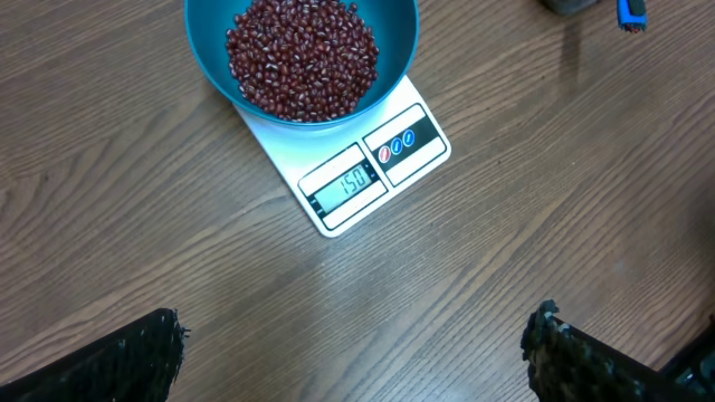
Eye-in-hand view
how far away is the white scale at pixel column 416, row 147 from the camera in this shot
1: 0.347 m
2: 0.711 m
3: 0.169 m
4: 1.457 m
1
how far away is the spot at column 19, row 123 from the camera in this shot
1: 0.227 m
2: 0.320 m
2
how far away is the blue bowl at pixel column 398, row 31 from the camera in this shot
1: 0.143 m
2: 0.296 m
2
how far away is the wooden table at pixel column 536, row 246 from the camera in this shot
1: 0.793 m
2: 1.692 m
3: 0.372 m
3
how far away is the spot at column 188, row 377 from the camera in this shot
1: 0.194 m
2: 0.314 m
2
